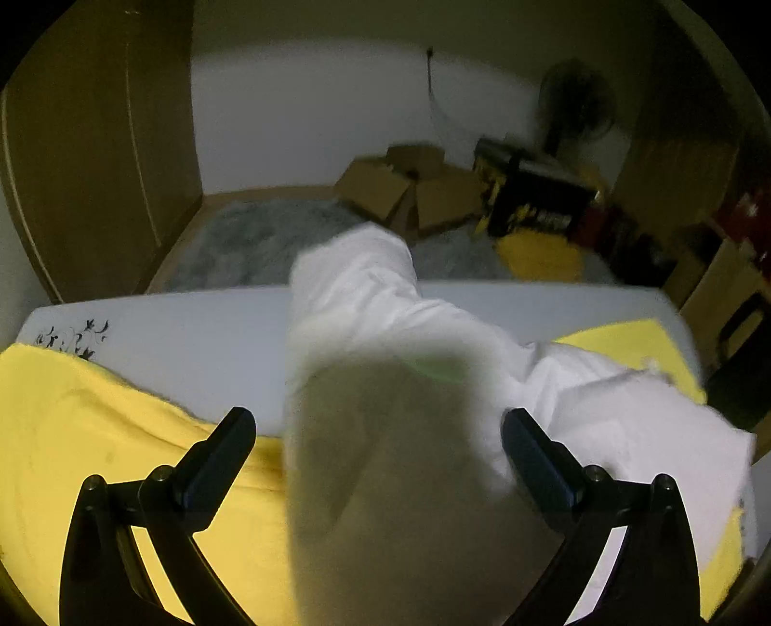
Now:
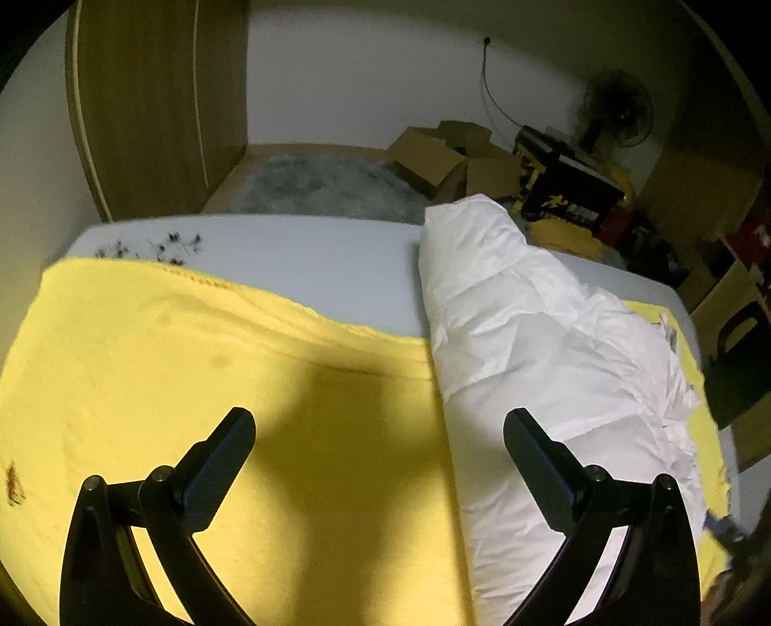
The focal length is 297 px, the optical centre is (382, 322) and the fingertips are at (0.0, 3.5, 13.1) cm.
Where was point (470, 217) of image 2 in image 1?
[328, 265]
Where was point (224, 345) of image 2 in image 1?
[116, 442]
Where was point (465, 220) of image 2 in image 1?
[323, 270]
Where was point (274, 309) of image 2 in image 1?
[146, 409]
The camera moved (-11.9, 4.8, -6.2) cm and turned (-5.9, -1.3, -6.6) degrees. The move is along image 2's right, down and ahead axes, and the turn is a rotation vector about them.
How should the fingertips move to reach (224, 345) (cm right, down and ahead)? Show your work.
In image 1: (116, 442)
Lens distortion: too large to triangulate
Depth: about 26.5 cm
Right of the camera: about -15.8 cm
Down from the camera: about 2.4 cm
Offset = (right, down, depth) - fingertips = (-15.8, 2.4, 26.5) - (0.0, 3.5, 13.1) = (-15.8, -1.1, 13.4) cm
Between the fingers? no
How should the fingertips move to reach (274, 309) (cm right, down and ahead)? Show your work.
In image 1: (146, 409)
Lens distortion: too large to triangulate
Depth: about 27.4 cm
Right of the camera: about -10.5 cm
Down from the camera: about -1.2 cm
Offset = (right, down, depth) - fingertips = (-10.5, -1.2, 27.4) - (0.0, 3.5, 13.1) = (-10.5, -4.7, 14.3) cm
Between the fingers? no
